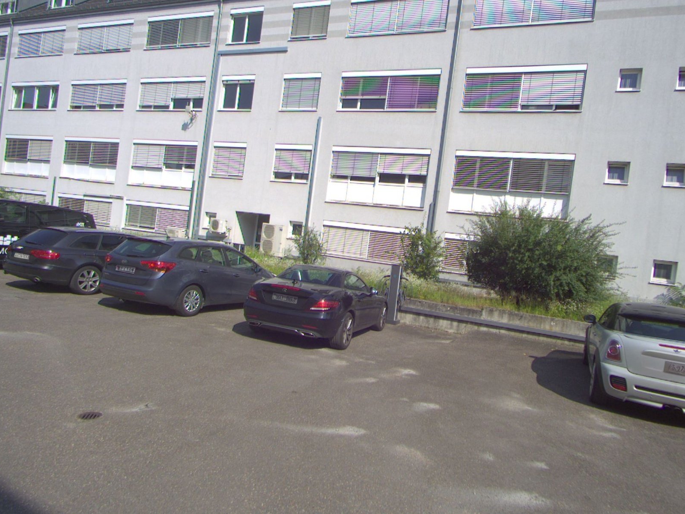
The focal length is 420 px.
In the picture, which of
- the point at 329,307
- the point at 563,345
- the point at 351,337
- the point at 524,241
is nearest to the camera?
the point at 329,307

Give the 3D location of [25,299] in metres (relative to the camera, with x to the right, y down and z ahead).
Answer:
(-6.19, 0.80, 8.65)

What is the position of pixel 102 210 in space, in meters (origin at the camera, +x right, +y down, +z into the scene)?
(-12.81, -2.36, 23.58)

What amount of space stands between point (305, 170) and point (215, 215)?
5111 mm

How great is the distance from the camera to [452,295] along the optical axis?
10942mm

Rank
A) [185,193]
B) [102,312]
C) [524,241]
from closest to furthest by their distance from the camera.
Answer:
[102,312]
[524,241]
[185,193]

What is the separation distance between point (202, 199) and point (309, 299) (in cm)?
1558

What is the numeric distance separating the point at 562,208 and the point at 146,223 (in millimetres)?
19411

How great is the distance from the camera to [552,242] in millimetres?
10547

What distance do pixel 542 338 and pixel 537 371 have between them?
2757mm

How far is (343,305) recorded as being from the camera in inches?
270

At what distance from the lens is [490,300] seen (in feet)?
34.5

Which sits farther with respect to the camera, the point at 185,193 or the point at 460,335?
the point at 185,193

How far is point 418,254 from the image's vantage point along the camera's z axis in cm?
1413

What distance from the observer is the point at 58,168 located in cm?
2502

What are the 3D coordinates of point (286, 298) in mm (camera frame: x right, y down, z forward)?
(-902, 650, 6911)

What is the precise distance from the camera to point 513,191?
1517 centimetres

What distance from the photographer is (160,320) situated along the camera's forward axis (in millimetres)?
7951

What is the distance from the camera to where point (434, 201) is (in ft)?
53.5

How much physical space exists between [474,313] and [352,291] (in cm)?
410

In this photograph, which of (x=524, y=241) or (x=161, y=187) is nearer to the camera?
(x=524, y=241)

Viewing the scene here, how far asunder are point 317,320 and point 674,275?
1298cm

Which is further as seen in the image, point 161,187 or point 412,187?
point 161,187
